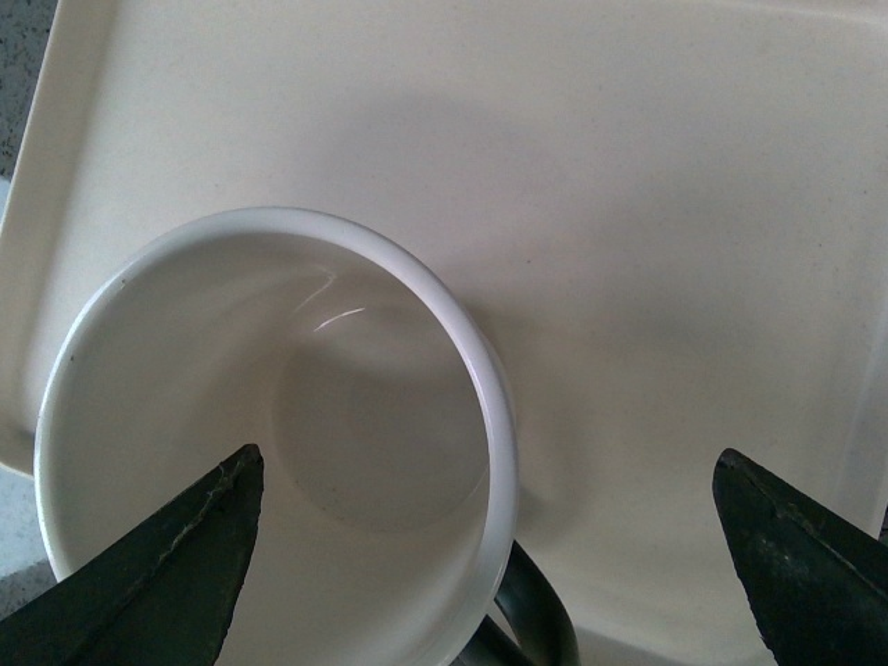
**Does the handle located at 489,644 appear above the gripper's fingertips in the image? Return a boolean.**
False

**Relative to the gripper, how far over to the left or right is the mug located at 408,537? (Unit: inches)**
0.8 in left

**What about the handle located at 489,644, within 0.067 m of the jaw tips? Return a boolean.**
True

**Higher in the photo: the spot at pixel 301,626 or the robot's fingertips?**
The robot's fingertips

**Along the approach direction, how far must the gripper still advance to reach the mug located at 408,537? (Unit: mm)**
44 mm

